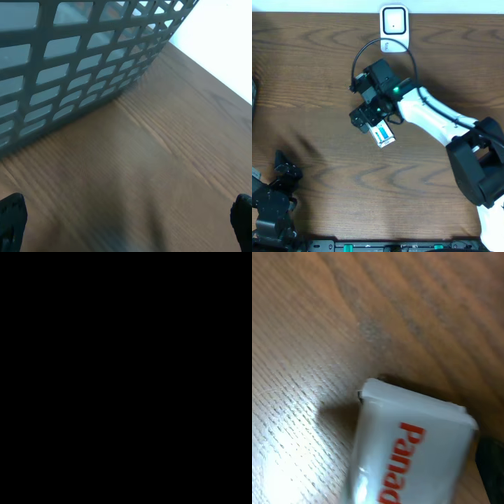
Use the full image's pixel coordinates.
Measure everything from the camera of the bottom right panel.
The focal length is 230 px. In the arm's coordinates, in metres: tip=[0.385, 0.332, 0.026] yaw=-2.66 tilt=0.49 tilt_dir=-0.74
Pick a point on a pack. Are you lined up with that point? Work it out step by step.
Pack: at (414, 444)
Going straight down, the gripper lands at: (357, 457)
Gap right in the picture ≈ 0.024 m
Gap up in the picture ≈ 0.007 m
Picture right, in the arm's axes = (cos(yaw), sin(yaw)) = (cos(-2.66), sin(-2.66)) = (-0.886, -0.463)
Picture up, in the arm's axes = (-sin(yaw), cos(yaw)) = (0.463, -0.886)
Move = gap right · picture right + gap up · picture up = 0.024 · (-0.886, -0.463) + 0.007 · (0.463, -0.886) = (-0.018, -0.017) m
New position = tip + move = (0.385, 0.332) + (-0.018, -0.017) = (0.367, 0.315) m
Distance to move = √((-0.018)² + (-0.017)²) = 0.025 m
Lined up (within 0.02 m)? 0.025 ≥ 0.02, so no
